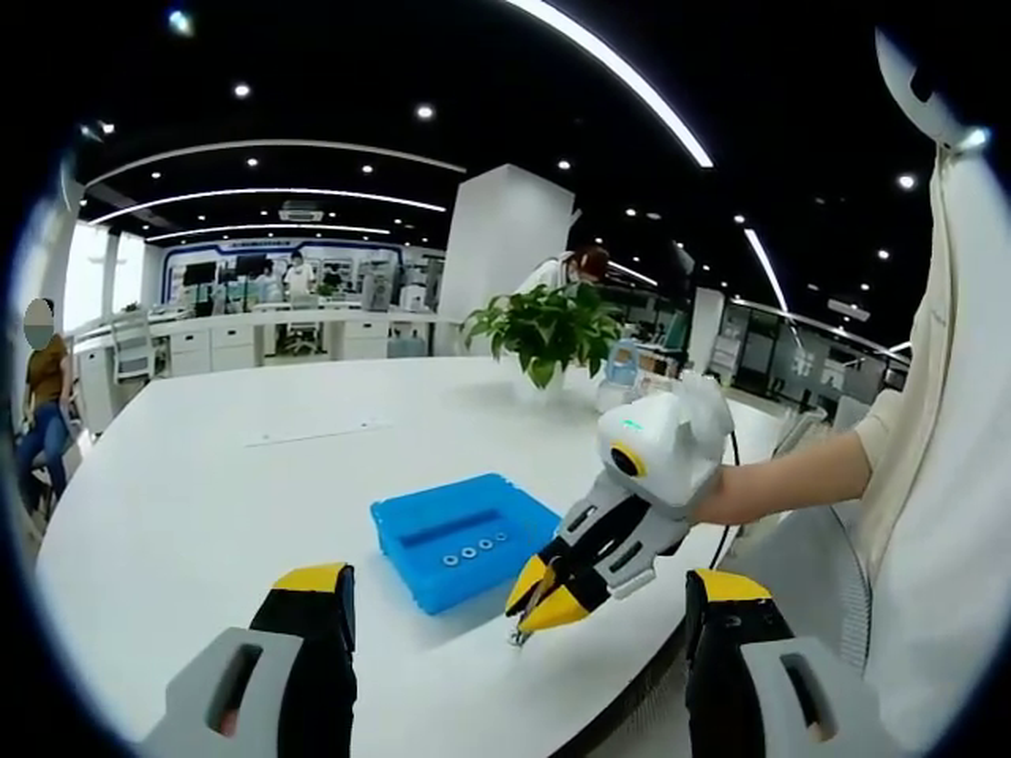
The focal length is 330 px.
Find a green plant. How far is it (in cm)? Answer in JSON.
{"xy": [553, 327], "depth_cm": 73.3}
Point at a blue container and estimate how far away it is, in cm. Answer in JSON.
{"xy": [462, 537], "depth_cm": 35.5}
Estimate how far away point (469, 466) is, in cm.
52.0
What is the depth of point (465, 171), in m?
3.24
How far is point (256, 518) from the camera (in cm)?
28.7
